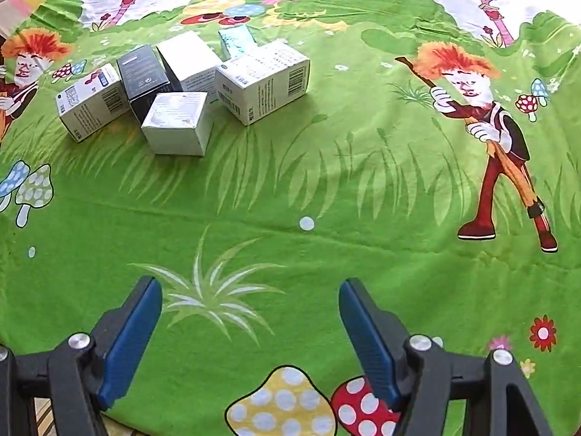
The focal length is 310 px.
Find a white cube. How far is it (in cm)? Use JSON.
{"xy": [178, 121], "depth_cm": 21.5}
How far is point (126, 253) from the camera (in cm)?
20.6
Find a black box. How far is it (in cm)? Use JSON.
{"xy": [142, 71], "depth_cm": 24.5}
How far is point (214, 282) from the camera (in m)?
0.190
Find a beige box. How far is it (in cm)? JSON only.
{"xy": [267, 78], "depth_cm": 21.6}
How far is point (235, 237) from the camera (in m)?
0.203
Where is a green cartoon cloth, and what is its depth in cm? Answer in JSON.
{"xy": [450, 161], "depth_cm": 21.1}
